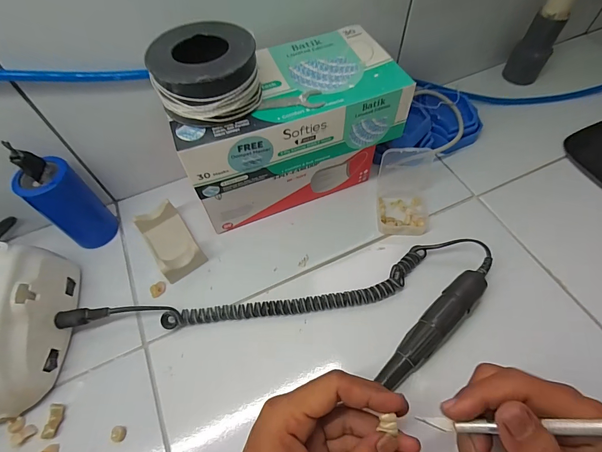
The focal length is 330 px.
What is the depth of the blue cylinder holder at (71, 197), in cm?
35.7
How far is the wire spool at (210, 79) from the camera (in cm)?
27.2
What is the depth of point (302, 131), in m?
0.291
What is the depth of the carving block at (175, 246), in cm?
36.9
